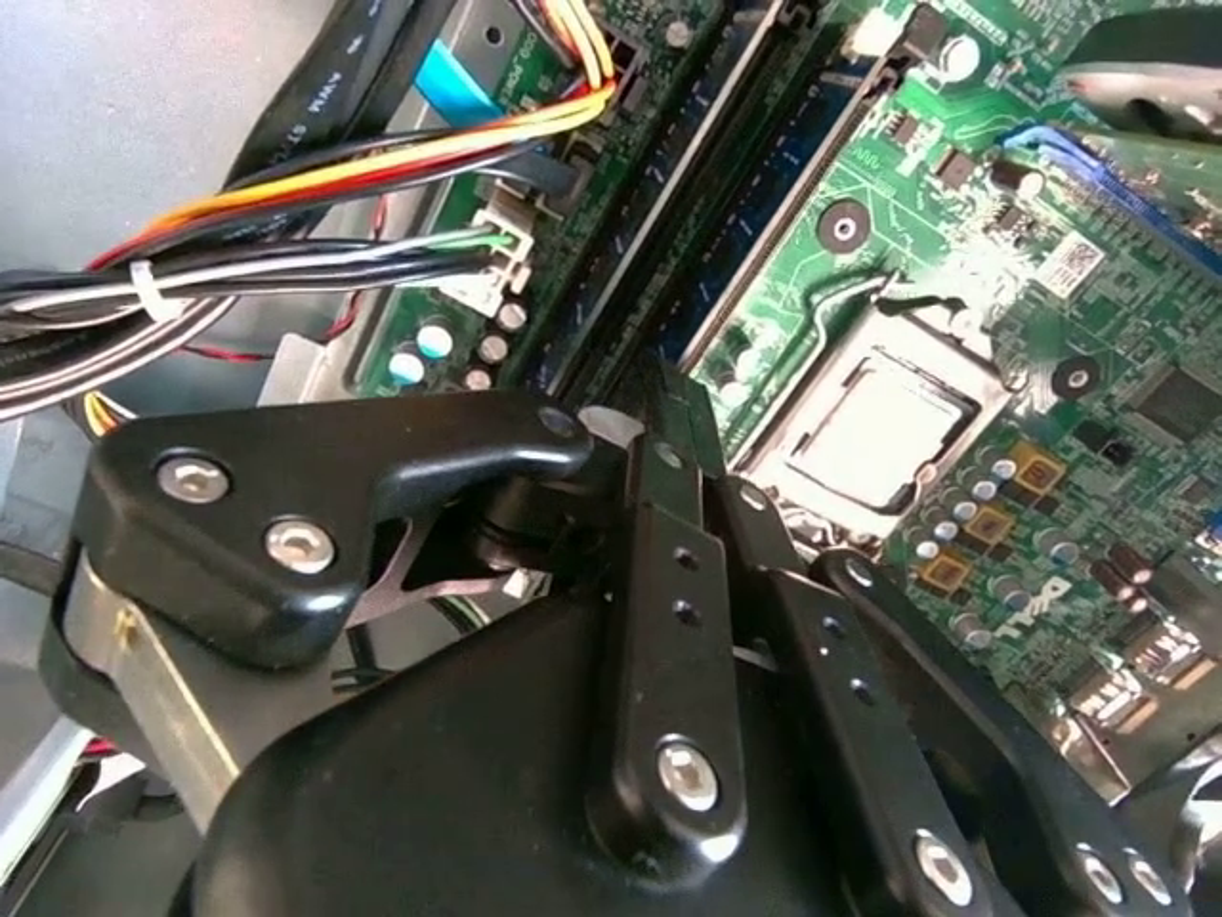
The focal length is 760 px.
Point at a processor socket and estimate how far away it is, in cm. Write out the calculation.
Location: (892, 409)
Edges: (801, 506), (951, 338)
Size in the image = √((951 − 801)² + (506 − 338)²) = 225 px
Actual size ≈ 5.5 cm
Depth = focal length × actual size / size in the image = 760 × 5.5 / 225 = 18.6 cm
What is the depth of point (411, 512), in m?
0.09
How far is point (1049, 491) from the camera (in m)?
0.20
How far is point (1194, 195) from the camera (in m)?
0.13
